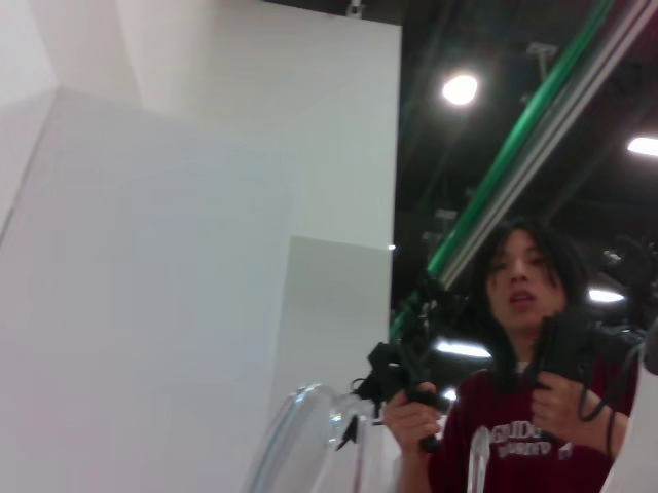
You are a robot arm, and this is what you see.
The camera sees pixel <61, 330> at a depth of 33 inches.
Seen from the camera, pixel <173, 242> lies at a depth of 36 inches.
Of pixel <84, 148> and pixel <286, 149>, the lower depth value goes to pixel <84, 148>.
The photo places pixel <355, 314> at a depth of 78 inches.
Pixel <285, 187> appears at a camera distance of 39 inches.
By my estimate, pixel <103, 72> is 48 inches from the camera.
